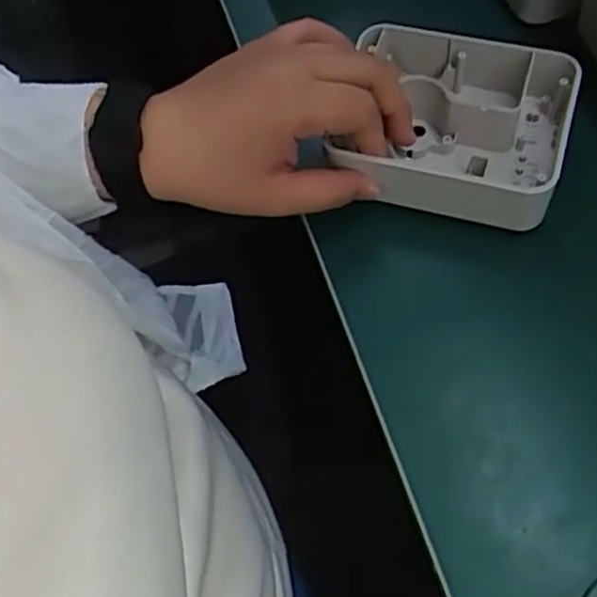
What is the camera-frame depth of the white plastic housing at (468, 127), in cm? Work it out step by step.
Edge pixels: (324, 140), (555, 190)
Actual size across the line of sight ~ 13.5 cm
Apparent size = sqrt((555 - 324)**2 + (190 - 140)**2) = 236 px
Focal length ~ 700 px
Distance from the camera = focal length * actual size / apparent size = 700 * 13.5 / 236 = 40.0 cm
